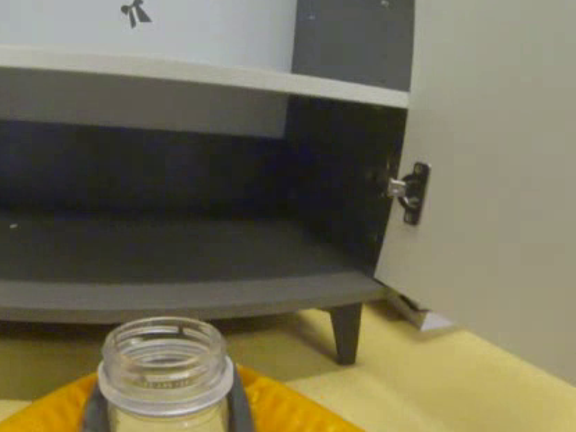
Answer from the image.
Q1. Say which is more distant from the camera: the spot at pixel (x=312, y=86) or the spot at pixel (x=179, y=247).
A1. Of the spot at pixel (x=312, y=86) and the spot at pixel (x=179, y=247), the one farther from the camera is the spot at pixel (x=179, y=247).

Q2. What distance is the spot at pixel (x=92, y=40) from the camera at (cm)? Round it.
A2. The spot at pixel (x=92, y=40) has a depth from the camera of 49 centimeters.

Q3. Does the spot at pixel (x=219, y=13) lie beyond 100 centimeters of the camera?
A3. no

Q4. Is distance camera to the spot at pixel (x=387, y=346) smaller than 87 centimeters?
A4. yes

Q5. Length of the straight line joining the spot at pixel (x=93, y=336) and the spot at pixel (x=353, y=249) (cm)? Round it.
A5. The spot at pixel (x=93, y=336) and the spot at pixel (x=353, y=249) sit about 31 centimeters from each other.

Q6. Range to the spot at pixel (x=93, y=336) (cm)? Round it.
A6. The spot at pixel (x=93, y=336) is at a depth of 46 centimeters.

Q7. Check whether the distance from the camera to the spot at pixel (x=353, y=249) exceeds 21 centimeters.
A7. yes

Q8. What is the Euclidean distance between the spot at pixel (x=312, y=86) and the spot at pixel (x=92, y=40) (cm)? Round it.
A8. The vector from the spot at pixel (x=312, y=86) to the spot at pixel (x=92, y=40) has a length of 35 centimeters.

